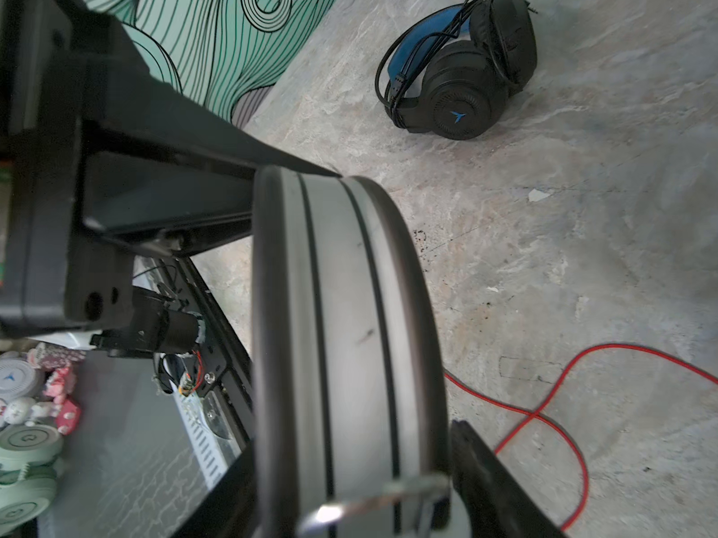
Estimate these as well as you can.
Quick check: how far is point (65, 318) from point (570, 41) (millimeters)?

approximately 528 mm

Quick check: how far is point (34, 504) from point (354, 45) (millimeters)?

approximately 942 mm

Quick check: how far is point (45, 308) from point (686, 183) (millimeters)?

approximately 450 mm

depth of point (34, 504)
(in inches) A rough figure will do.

approximately 21 in

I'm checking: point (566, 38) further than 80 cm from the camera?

no

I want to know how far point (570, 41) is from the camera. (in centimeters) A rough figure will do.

approximately 37 cm

